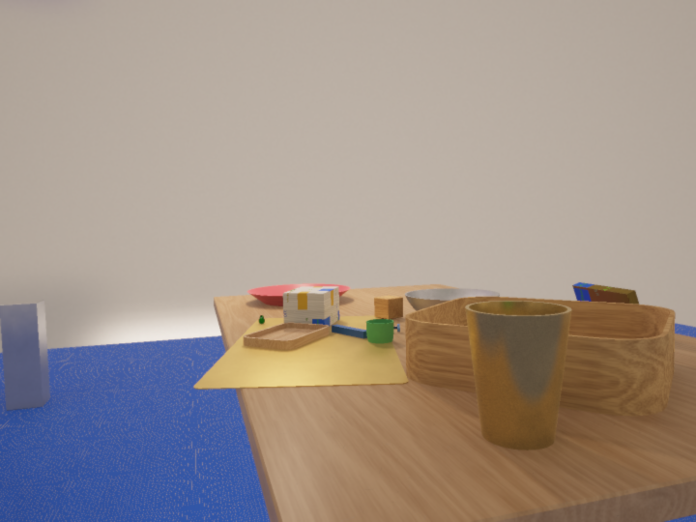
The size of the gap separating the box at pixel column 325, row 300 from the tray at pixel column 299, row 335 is 0.008 m.
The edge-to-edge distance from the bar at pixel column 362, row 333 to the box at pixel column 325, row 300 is 0.024 m.
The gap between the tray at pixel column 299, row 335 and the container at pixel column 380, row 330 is 0.080 m.
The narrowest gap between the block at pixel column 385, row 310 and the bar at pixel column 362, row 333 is 0.142 m.
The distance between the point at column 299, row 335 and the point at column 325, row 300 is 0.100 m.
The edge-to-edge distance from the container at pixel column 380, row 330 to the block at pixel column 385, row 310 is 0.171 m.
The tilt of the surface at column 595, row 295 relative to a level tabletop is 71°.
